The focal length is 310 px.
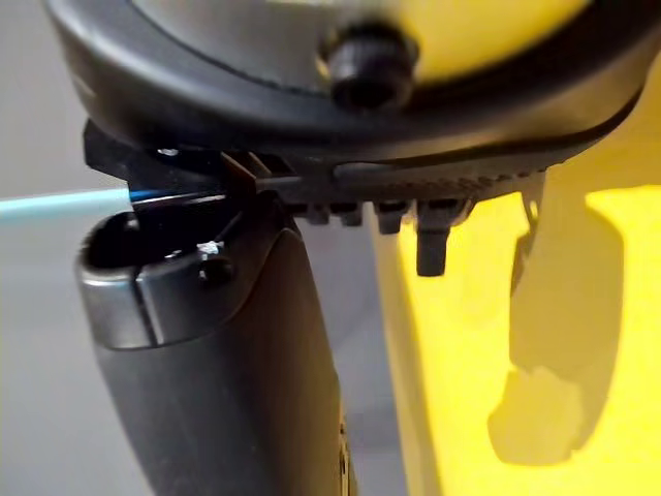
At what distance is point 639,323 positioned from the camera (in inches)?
4.40

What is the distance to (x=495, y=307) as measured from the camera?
14.5 cm

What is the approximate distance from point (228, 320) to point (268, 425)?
2.3 centimetres

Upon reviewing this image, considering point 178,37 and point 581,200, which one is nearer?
point 178,37

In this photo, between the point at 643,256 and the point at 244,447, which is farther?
the point at 643,256

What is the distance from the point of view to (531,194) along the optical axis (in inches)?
6.17

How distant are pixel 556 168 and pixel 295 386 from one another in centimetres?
15.9

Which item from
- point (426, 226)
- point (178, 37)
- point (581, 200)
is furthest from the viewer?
point (581, 200)

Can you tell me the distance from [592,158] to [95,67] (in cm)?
15.1

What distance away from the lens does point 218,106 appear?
0.179 feet

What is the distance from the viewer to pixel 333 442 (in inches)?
3.65

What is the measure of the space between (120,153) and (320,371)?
0.232 ft

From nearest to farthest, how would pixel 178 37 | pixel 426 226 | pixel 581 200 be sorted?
pixel 178 37, pixel 426 226, pixel 581 200

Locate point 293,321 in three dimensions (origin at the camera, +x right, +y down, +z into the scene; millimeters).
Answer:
(-10, 17, 76)

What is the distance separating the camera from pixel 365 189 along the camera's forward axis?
73mm

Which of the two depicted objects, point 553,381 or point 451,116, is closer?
point 451,116

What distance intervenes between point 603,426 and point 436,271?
124 mm

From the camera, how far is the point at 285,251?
74mm

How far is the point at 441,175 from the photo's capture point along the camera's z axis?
0.068m

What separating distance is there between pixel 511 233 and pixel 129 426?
5.83 inches

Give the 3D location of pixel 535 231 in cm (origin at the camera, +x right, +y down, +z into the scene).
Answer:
(9.9, -1.1, 15.7)

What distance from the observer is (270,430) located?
0.063 meters

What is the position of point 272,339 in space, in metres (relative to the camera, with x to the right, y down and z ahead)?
(-0.014, 0.018, 0.066)
